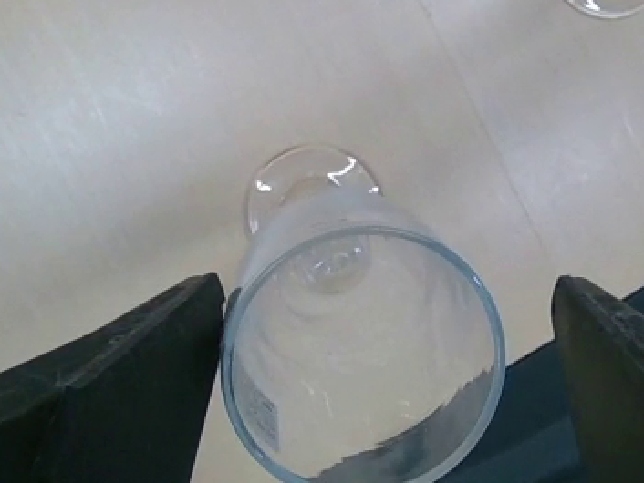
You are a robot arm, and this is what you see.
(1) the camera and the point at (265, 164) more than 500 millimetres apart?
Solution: No
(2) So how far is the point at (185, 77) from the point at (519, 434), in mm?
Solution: About 242 millimetres, straight-line.
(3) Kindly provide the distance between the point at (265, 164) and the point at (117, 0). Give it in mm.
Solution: Looks like 96 millimetres.
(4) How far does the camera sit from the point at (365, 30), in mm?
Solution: Depth: 330 millimetres.
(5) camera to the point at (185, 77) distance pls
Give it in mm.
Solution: Approximately 329 millimetres.
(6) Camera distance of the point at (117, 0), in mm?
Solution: About 323 millimetres.
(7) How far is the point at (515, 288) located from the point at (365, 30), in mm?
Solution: Approximately 147 millimetres.
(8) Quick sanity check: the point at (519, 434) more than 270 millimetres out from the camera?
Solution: Yes
